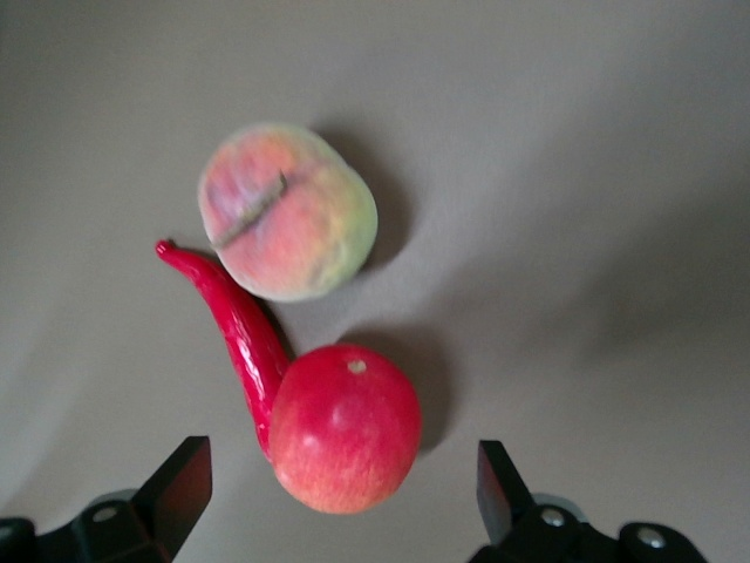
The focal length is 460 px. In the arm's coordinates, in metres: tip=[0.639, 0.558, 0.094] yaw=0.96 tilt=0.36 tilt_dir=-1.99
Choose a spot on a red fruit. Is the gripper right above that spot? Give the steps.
Red fruit: pixel (345, 434)
Going straight down, the gripper lands at: (386, 399)
Gap right in the image ≈ -0.013 m
Gap up in the image ≈ -0.010 m
Image right, in the arm's axes = (cos(yaw), sin(yaw)) = (cos(0.96), sin(0.96)) = (0.574, 0.819)
Image up, in the arm's axes = (-sin(yaw), cos(yaw)) = (-0.819, 0.574)
Move = gap right × image right + gap up × image up = -0.013 × (0.574, 0.819) + (-0.010) × (-0.819, 0.574) = (0.001, -0.016) m
New position = tip + move = (0.639, 0.558) + (0.001, -0.016) = (0.640, 0.542) m
Distance to move = √(0.001² + (-0.016)²) = 0.016 m
Lined up (within 0.02 m)? 0.016 < 0.02, so yes
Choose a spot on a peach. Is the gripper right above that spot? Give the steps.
Peach: pixel (290, 216)
Going straight down, the gripper lands at: (386, 399)
Gap right in the image ≈ -0.034 m
Gap up in the image ≈ 0.082 m
Image right, in the arm's axes = (cos(yaw), sin(yaw)) = (cos(0.96), sin(0.96)) = (0.574, 0.819)
Image up, in the arm's axes = (-sin(yaw), cos(yaw)) = (-0.819, 0.574)
Move = gap right × image right + gap up × image up = -0.034 × (0.574, 0.819) + 0.082 × (-0.819, 0.574) = (-0.087, 0.019) m
New position = tip + move = (0.639, 0.558) + (-0.087, 0.019) = (0.552, 0.577) m
Distance to move = √((-0.087)² + 0.019²) = 0.089 m
Lined up (within 0.02 m)? 0.089 ≥ 0.02, so no
